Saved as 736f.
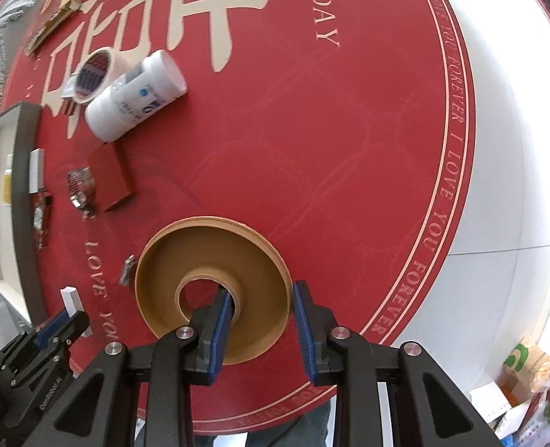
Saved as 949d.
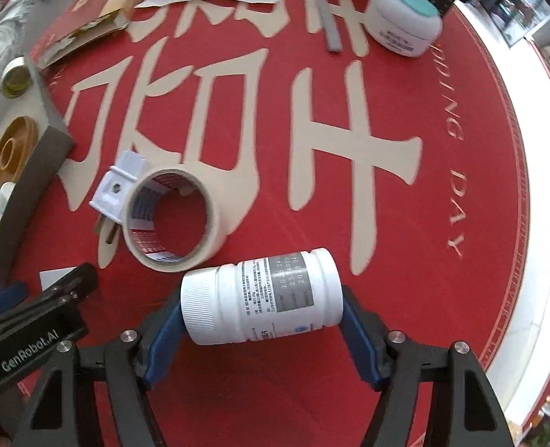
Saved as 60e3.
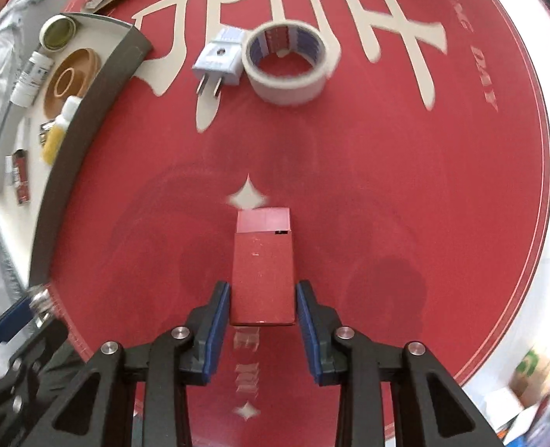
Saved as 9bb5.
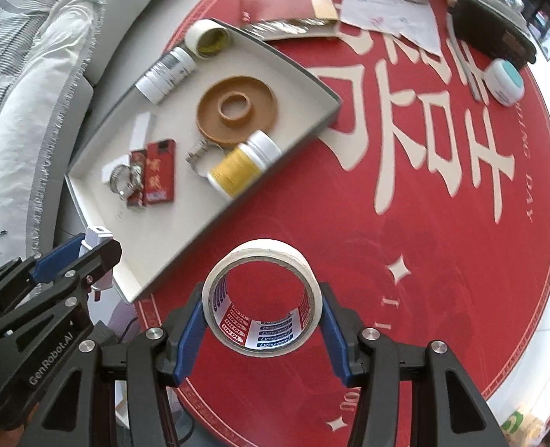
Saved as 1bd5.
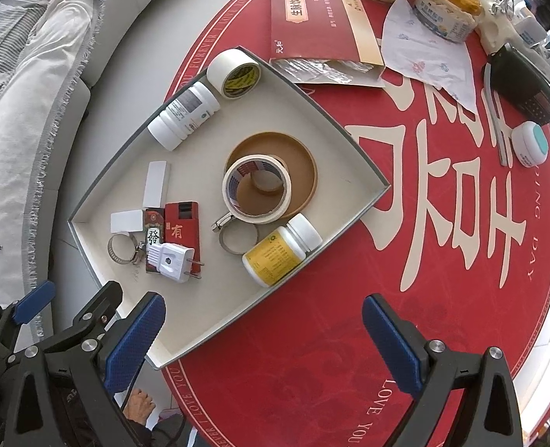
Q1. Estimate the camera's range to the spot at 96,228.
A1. 24.3 cm

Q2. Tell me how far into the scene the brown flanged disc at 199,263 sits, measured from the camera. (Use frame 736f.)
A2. 11.1 cm

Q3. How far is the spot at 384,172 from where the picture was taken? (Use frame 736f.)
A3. 14.7 cm

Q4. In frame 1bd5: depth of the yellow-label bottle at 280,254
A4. 18.6 cm

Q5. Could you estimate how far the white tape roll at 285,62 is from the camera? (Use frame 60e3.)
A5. 15.5 cm

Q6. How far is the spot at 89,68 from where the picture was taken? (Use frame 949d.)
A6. 13.6 cm

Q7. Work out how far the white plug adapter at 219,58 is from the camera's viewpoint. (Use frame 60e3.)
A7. 14.3 cm

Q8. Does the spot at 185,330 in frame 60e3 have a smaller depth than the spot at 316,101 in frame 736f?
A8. yes

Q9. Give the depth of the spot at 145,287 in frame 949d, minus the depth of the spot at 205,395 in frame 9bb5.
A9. -9.4 cm

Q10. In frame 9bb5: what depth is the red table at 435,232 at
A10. 20.3 cm

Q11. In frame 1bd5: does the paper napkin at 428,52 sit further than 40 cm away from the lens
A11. no

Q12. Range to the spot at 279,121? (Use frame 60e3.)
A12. 16.1 cm

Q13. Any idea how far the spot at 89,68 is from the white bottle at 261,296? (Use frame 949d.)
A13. 24.2 cm

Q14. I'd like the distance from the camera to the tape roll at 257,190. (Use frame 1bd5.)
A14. 21.6 cm

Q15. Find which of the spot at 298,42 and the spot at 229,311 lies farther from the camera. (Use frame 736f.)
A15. the spot at 298,42

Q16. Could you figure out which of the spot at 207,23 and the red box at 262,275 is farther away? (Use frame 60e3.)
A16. the spot at 207,23

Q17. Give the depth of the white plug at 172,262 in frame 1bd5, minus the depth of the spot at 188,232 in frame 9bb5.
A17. -3.2 cm

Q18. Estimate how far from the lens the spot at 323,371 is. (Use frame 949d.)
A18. 13.0 cm

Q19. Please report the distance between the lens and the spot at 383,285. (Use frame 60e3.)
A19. 16.8 cm

